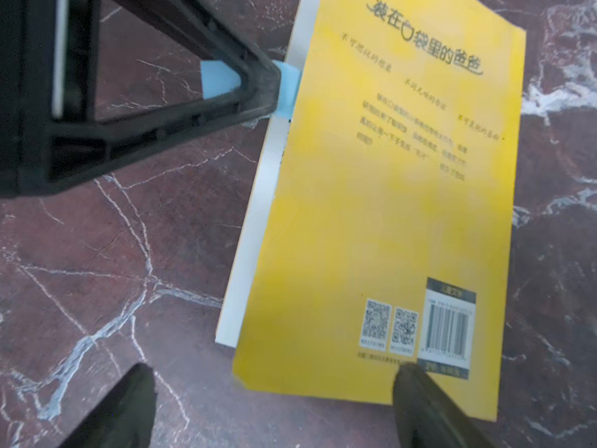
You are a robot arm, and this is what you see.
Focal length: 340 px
Move the jaws to point at the light blue sticky note at pixel (288, 89): how far each way? Use a full sentence.
Move 0.5 cm to the right and 5.9 cm up to align with the light blue sticky note at pixel (288, 89).
in my own camera frame should I move up or down so I'm pointing straight at the yellow paperback book at pixel (384, 202)
Tell me briefly.
It's up.
Going 9 cm along the direction the fingers point: short of the yellow paperback book at pixel (384, 202) still? Yes or no?
No
Can you confirm the yellow paperback book at pixel (384, 202) lies to the right of the end effector? Yes or no?
Yes
